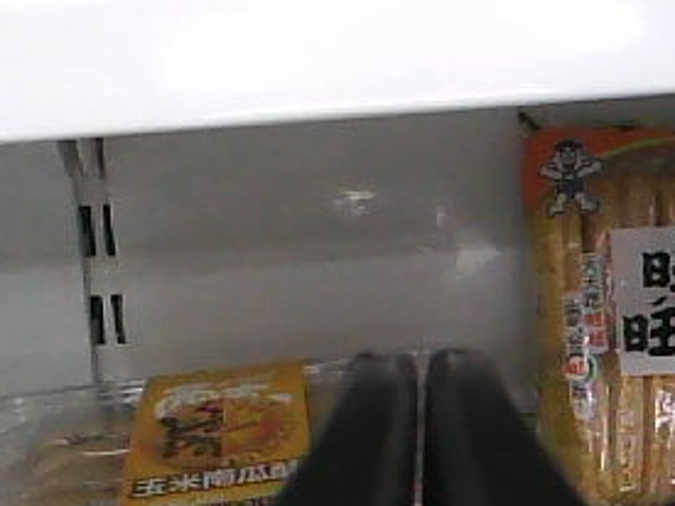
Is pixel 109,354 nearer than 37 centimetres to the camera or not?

no

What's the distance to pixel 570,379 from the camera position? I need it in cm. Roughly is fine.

about 59 centimetres

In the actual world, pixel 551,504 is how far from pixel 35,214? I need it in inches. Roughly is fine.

about 23 inches

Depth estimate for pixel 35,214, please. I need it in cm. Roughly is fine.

about 65 centimetres

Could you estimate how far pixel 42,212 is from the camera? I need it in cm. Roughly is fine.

about 65 centimetres

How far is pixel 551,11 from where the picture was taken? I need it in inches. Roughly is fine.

about 9 inches

